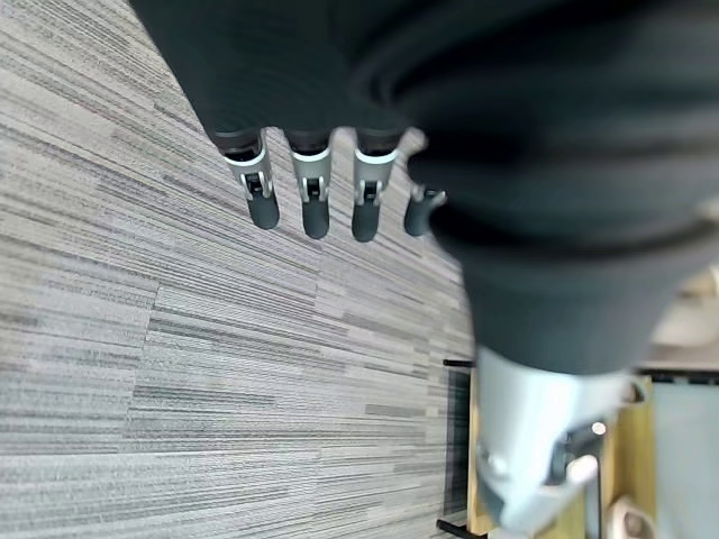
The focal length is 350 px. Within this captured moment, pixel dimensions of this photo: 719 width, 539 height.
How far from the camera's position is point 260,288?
2.512 feet

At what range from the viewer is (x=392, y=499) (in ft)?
3.310

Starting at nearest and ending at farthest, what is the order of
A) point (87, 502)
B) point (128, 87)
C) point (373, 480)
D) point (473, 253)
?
1. point (473, 253)
2. point (87, 502)
3. point (128, 87)
4. point (373, 480)

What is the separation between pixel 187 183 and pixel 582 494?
124.7 centimetres

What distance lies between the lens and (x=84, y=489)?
0.528m

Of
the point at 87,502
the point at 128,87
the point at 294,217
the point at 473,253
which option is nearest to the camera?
the point at 473,253

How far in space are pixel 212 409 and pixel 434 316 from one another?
31.18 inches

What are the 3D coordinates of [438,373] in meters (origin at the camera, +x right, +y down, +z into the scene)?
(0.251, 0.289, 1.236)

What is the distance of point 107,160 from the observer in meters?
0.581

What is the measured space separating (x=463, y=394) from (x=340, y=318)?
0.680 meters

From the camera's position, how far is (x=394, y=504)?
1.015 metres

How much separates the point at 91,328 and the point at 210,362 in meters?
0.200

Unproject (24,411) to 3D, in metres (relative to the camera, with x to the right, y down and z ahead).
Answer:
(-0.484, 0.169, 0.488)

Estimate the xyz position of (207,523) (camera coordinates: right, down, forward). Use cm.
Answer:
(-29.9, 43.3, 65.3)

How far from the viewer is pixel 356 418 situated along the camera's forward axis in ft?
3.080

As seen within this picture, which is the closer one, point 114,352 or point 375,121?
point 375,121

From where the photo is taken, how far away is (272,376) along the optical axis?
77.4 centimetres

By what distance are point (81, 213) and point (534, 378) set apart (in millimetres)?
700

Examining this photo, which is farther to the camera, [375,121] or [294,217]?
[294,217]

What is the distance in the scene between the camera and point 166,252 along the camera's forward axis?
63.8cm

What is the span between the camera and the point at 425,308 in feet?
3.962

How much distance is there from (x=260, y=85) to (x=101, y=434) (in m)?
0.680

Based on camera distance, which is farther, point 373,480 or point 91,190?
point 373,480
